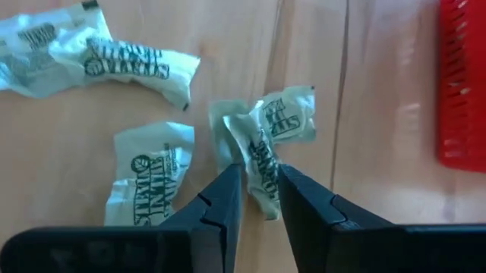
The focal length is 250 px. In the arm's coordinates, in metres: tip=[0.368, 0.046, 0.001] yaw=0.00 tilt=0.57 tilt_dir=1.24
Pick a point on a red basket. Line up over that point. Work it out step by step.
Red basket: pixel (461, 149)
Going straight down, the gripper lands at: (265, 177)
Offset right in the image ~ 0.113 m
Offset up in the image ~ 0.015 m
Image right, in the arm's axes = (cos(yaw), sin(yaw)) = (cos(0.00), sin(0.00)) = (1.000, 0.000)
Image up, in the arm's axes = (-sin(yaw), cos(yaw)) = (0.000, 1.000)
Move = offset right * image right + offset up * image up = 0.113 * (1.000, 0.000) + 0.015 * (0.000, 1.000) = (0.113, 0.015) m
Goal = tip + move = (0.368, 0.046) + (0.113, 0.015) = (0.481, 0.061) m
Length of the move = sqrt(0.113**2 + 0.015**2) = 0.114 m
Lined up before moving (within 0.02 m)? 0.114 >= 0.02, so no
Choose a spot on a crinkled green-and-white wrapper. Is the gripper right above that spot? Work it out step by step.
Crinkled green-and-white wrapper: pixel (154, 147)
Going straight down, the gripper lands at: (265, 177)
Offset right in the image ~ -0.049 m
Offset up in the image ~ 0.012 m
Image right, in the arm's axes = (cos(yaw), sin(yaw)) = (cos(0.00), sin(0.00)) = (1.000, 0.000)
Image up, in the arm's axes = (-sin(yaw), cos(yaw)) = (0.000, 1.000)
Move = offset right * image right + offset up * image up = -0.049 * (1.000, 0.000) + 0.012 * (0.000, 1.000) = (-0.049, 0.012) m
Goal = tip + move = (0.368, 0.046) + (-0.049, 0.012) = (0.319, 0.058) m
Length of the move = sqrt((-0.049)**2 + 0.012**2) = 0.050 m
Lined up (within 0.02 m)? 0.050 >= 0.02, so no
